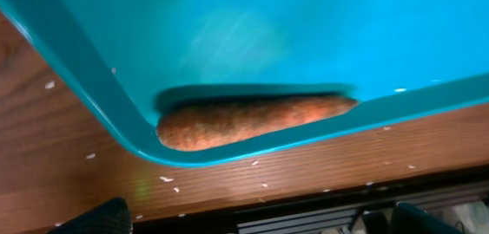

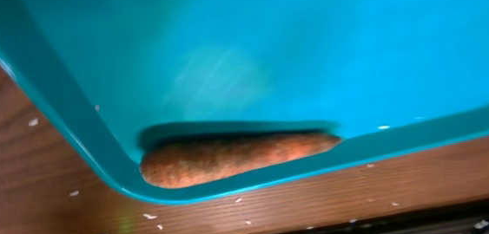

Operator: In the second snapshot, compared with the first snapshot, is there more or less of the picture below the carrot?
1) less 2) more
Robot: 1
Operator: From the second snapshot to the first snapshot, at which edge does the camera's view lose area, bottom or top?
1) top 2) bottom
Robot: 1
